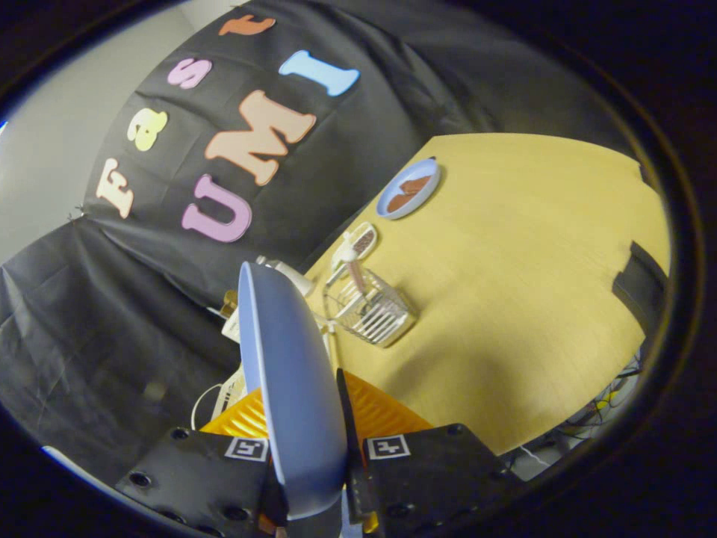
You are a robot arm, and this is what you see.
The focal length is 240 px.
distance between the yellow table at pixel (507, 299) and the blue plate at pixel (291, 388) (cm) = 26.1
the white dish rack at pixel (379, 317) → the point at (182, 217) length (cm) = 103.7
camera range to the yellow table at pixel (507, 299) (cm) = 24.3
the white dish rack at pixel (379, 317) observed depth (cm) = 32.9
the point at (198, 190) depth beyond the point at (215, 135) (cm) = 11.1
the blue plate at pixel (291, 388) camera depth (cm) = 6.9
